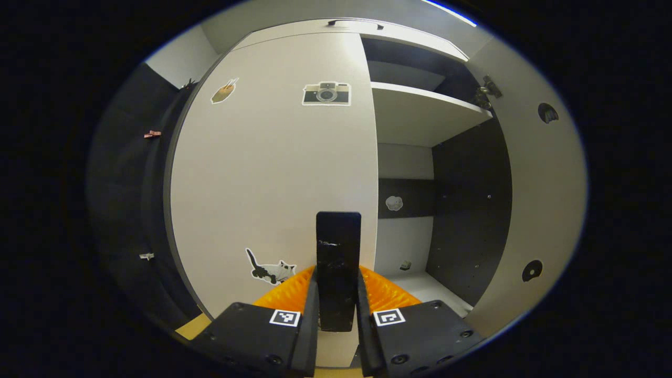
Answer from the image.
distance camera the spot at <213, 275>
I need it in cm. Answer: Around 14.3cm.
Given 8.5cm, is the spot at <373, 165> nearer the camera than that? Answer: No.
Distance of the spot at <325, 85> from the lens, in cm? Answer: Around 14.9cm.
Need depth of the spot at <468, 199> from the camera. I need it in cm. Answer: Around 29.6cm.
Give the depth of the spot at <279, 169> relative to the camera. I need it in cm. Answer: Around 14.6cm.
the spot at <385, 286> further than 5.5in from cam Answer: No.
